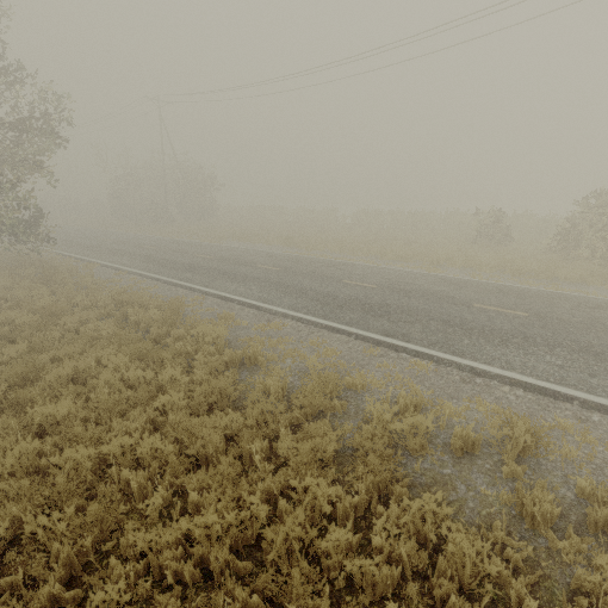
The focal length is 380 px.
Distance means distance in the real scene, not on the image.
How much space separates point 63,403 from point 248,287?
822 centimetres

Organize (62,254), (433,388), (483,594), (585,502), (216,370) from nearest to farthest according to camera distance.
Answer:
1. (483,594)
2. (585,502)
3. (433,388)
4. (216,370)
5. (62,254)

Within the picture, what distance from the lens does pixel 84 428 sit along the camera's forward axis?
607 centimetres

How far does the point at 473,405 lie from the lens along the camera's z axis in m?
6.79

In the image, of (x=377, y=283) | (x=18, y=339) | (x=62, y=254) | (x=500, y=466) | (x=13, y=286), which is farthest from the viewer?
(x=62, y=254)

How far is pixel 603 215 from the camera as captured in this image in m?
15.4

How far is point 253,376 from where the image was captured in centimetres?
827

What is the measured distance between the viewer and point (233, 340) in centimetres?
1016

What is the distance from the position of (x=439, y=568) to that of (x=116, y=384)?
6.44 m

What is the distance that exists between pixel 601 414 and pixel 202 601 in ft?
22.0

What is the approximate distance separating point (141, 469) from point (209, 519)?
159 cm

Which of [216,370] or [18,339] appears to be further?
[18,339]

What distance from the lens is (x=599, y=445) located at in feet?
18.5

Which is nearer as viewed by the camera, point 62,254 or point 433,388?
point 433,388

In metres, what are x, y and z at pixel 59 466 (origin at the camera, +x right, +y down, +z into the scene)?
(-3.80, 2.54, 6.09)

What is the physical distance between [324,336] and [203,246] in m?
16.4

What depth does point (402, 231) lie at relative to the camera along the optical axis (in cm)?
2775

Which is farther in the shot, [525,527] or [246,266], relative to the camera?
[246,266]

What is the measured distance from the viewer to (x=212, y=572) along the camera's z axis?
14.1ft
